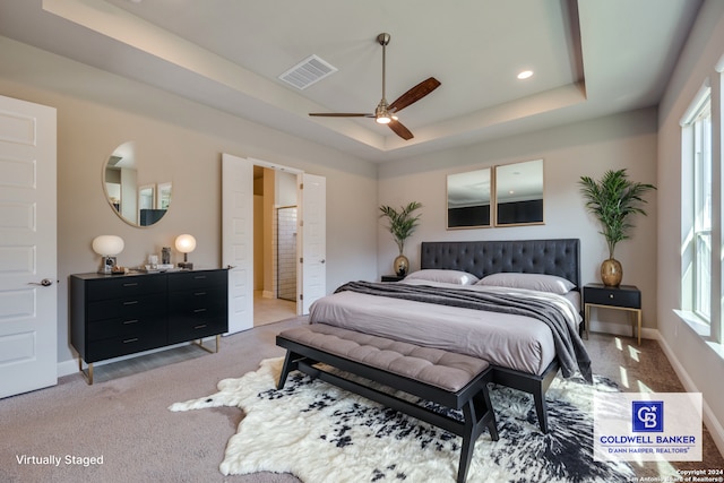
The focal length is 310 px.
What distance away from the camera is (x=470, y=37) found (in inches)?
121

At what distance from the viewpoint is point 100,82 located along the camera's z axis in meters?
3.19

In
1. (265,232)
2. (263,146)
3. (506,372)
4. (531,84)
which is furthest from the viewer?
(265,232)

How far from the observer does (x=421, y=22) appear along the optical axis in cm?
285

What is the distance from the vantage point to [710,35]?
2137 mm

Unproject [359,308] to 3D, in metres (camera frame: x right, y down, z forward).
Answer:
(-0.03, 0.62, 2.91)

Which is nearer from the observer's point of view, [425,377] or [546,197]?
[425,377]

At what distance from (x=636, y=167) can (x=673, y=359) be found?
7.77ft

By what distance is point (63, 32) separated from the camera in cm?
262

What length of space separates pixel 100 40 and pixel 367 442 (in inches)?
151

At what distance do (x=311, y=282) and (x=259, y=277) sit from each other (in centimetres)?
290

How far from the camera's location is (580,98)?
3.85 m

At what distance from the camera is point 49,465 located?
1.78 meters

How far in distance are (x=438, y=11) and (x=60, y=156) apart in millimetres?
3699

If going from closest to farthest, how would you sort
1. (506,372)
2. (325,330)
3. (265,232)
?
(506,372) < (325,330) < (265,232)

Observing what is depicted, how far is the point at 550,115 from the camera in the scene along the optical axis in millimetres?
4223

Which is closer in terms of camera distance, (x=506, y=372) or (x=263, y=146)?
(x=506, y=372)

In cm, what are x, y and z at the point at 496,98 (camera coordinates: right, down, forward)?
(184, -195, 431)

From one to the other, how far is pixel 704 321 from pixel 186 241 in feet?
16.4

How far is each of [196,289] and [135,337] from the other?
70cm

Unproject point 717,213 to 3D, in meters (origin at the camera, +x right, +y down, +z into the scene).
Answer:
(2.27, -0.18, 2.01)

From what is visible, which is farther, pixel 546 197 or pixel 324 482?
pixel 546 197

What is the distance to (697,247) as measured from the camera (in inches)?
110
